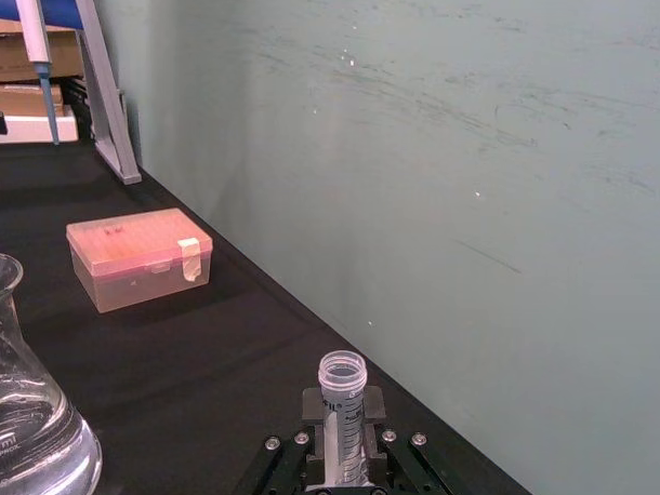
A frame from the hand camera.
- The pipette stand @ (x=103, y=89): how much farther than the test tube @ (x=343, y=407) (cm)? A rough figure will do. Just the number.
= 42
- What's the length of the vector from the pink tip box @ (x=140, y=256) to the test tube @ (x=343, y=407) (cm)? A rough figure will do. Just the number.
= 30
- Between the pink tip box @ (x=140, y=256) and the point at (x=403, y=298), which is further from where the shot was taken?
= point at (x=403, y=298)
